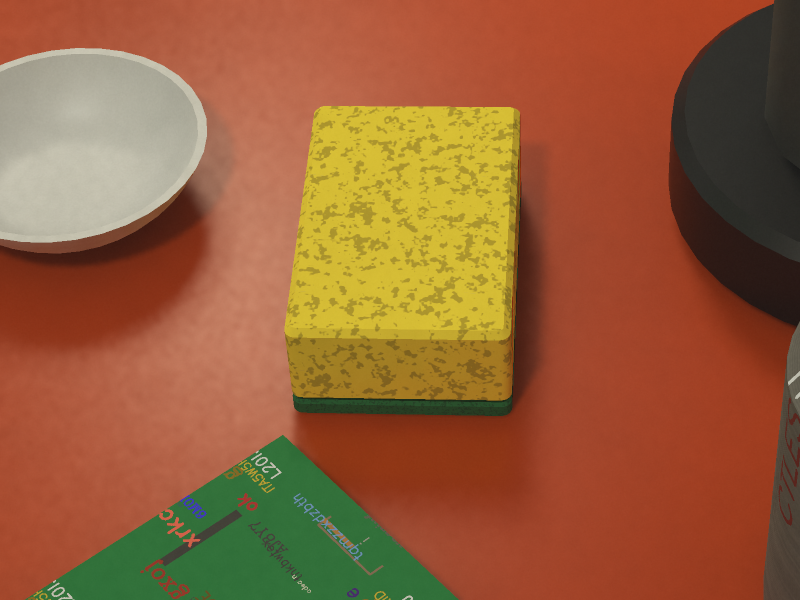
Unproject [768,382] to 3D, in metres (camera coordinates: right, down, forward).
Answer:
(0.111, 0.025, 0.685)

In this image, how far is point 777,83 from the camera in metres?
0.694

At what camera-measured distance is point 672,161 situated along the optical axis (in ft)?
2.374

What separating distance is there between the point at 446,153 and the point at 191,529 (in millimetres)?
149

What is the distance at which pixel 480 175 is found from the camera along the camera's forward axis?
702 millimetres

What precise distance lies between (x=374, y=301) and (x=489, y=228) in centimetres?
4.5

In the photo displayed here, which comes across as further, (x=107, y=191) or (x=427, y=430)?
(x=107, y=191)

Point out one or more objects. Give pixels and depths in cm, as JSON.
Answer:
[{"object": "bowl", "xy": [91, 147], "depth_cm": 76.8}]

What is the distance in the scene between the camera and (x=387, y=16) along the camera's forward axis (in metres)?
0.815

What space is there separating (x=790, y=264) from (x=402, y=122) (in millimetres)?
131

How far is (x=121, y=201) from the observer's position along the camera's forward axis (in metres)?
0.749

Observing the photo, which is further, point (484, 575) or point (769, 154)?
point (769, 154)

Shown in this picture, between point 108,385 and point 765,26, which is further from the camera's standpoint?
point 765,26

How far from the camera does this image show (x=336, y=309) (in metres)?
0.665

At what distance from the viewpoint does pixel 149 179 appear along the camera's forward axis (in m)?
0.755

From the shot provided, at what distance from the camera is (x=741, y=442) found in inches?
26.36

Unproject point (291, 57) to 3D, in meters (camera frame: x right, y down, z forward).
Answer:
(-0.038, -0.085, 0.802)

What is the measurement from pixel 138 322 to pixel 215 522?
9.6 centimetres
